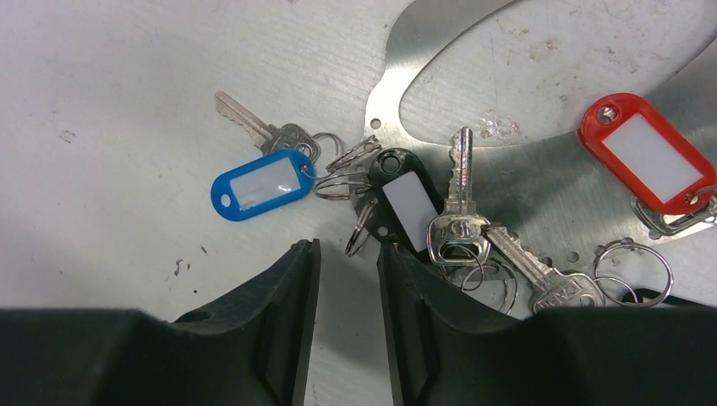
Prompt: is the spot at (89, 303) behind the spot at (708, 190) depth-wise
Response: yes

Prompt: is the spot at (632, 139) behind the spot at (143, 185) depth-wise
Response: no

Prompt: is the spot at (246, 107) behind the spot at (587, 109) depth-wise
Response: yes

Prompt: What's the range from the camera to the spot at (248, 153)?
Response: 6.3 in

Prompt: Straight-line distance, the spot at (246, 107) to the spot at (632, 139)?
Response: 5.9 in

